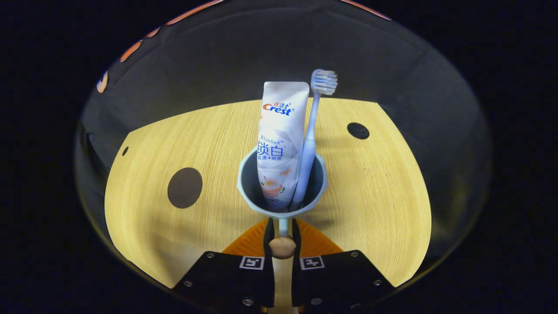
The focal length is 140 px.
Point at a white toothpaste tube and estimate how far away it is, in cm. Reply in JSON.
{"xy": [285, 94], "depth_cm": 8.7}
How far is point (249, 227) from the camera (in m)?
0.179
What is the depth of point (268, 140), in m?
0.106
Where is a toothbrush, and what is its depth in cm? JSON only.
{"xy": [324, 77], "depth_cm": 7.4}
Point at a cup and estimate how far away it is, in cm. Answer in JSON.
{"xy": [249, 186], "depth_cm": 12.6}
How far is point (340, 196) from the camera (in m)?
0.198
